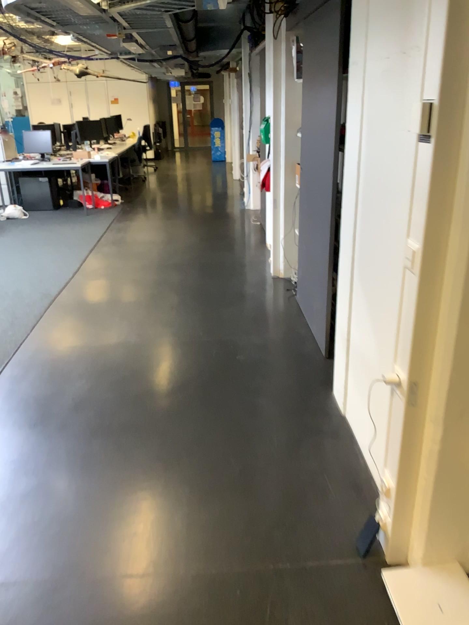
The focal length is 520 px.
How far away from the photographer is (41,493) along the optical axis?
2.22 m

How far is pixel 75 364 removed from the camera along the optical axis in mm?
3305

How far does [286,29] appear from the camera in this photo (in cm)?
397

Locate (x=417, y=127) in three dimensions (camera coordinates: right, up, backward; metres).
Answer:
(0.53, 0.51, -1.50)

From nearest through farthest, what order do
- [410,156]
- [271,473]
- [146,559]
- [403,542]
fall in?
[410,156] → [403,542] → [146,559] → [271,473]

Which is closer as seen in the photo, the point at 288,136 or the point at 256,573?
the point at 256,573

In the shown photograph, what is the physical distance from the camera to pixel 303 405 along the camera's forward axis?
9.22 ft

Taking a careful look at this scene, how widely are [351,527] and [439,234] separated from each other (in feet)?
3.94

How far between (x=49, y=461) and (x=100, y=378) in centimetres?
77

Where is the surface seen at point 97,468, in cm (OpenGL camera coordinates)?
(-61, -74, -236)

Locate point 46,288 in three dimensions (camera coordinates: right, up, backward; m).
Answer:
(-1.66, 0.16, -4.64)

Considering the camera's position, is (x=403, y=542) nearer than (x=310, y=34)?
Yes

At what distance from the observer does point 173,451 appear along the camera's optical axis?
2473 mm

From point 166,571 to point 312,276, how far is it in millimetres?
2069

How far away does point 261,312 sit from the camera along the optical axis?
401 cm

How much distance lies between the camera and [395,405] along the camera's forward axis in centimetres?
169

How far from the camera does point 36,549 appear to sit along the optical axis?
194cm

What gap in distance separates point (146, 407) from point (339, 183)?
1590mm

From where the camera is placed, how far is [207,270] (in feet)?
16.3

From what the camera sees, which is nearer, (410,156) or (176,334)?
(410,156)

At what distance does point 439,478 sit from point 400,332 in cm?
47

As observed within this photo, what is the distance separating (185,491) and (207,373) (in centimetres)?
101

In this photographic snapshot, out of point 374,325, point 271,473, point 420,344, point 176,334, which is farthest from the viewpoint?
point 176,334
